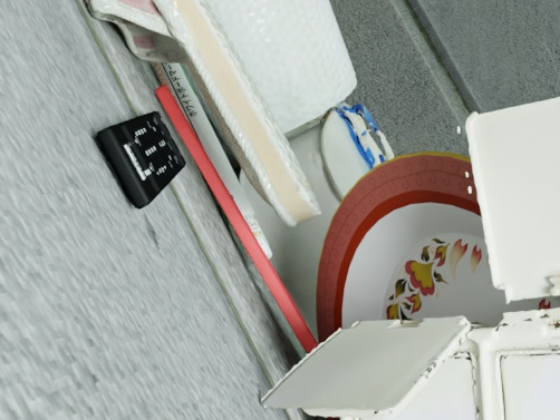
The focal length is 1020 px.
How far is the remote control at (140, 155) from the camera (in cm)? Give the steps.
Edge pixels: (110, 125), (152, 201)
True size across the line of sight ≈ 3.5 cm
Size in pixels = √((152 - 110)² + (201 - 125)²) = 87 px
Depth = focal length · true size / size in pixels = 1020 · 3.5 / 87 = 41.0 cm
